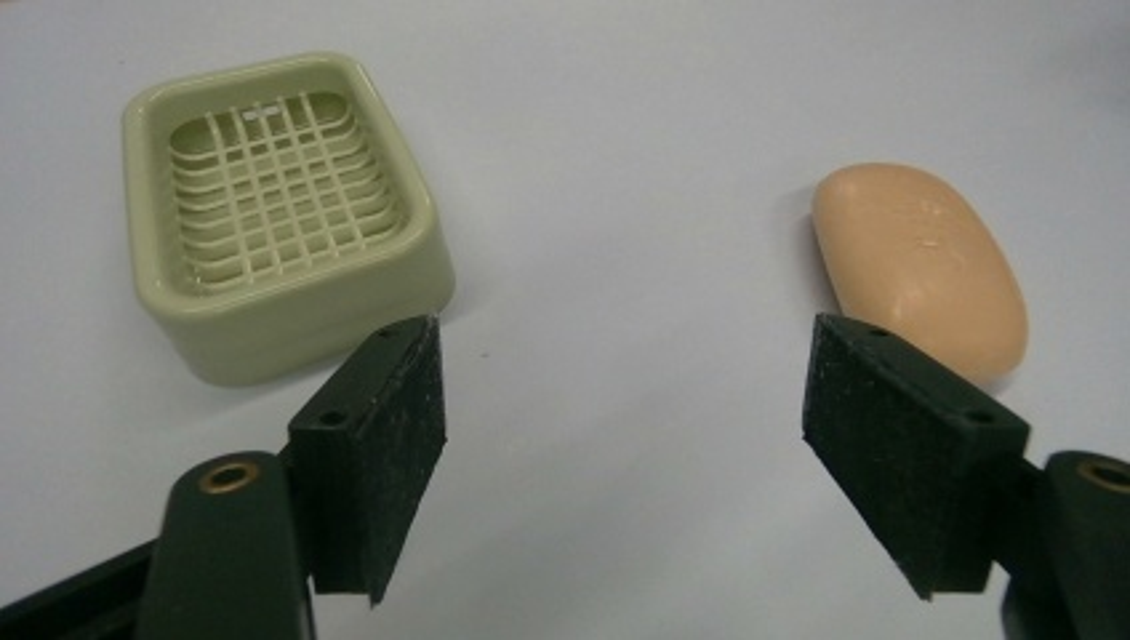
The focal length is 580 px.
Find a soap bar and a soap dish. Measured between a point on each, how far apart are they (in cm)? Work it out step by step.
Soap bar: at (920, 273), depth ≈ 17.6 cm
Soap dish: at (289, 249), depth ≈ 18.7 cm
Offset across the image ≈ 19.8 cm
Depth offset = 18.7 - 17.6 = 1.1 cm
Distance = √(offset across the image² + depth offset²) = √(19.8² + 1.1²) = 19.8 cm
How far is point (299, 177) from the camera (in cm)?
21.1
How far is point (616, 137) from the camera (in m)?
0.253
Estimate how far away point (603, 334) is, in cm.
19.0
